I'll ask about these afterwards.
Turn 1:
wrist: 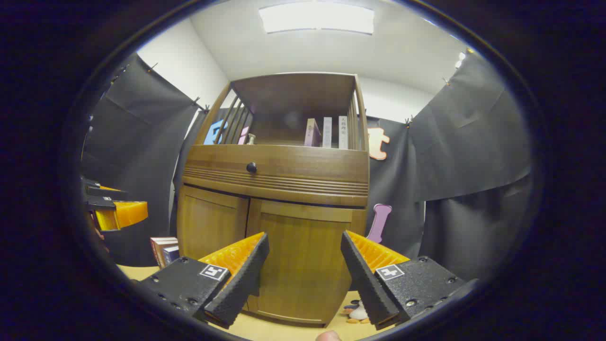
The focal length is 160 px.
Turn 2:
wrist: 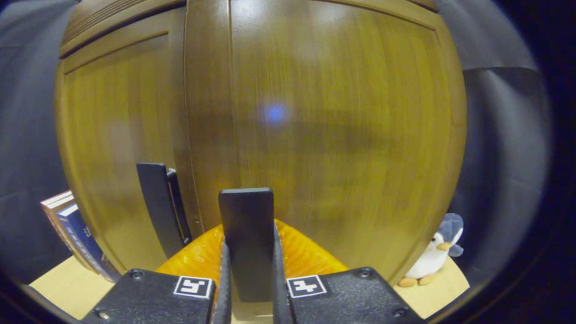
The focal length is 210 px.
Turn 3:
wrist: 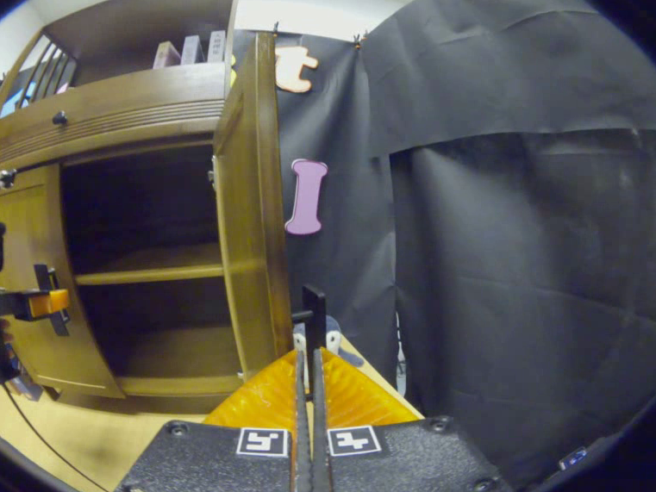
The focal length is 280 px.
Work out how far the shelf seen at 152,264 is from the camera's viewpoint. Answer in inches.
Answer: About 16.4 inches
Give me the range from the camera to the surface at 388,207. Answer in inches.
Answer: About 41.0 inches
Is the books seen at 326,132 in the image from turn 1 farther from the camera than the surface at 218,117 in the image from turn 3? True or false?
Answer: True
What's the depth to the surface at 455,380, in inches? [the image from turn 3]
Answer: About 25.2 inches
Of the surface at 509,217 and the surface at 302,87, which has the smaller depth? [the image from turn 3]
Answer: The surface at 509,217
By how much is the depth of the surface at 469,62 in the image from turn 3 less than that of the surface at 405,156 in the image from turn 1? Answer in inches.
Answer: 17.3 inches
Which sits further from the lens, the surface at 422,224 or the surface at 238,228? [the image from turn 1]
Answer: The surface at 422,224
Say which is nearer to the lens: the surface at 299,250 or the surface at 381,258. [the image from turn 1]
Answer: The surface at 381,258
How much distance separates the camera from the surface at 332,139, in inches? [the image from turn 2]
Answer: About 6.1 inches
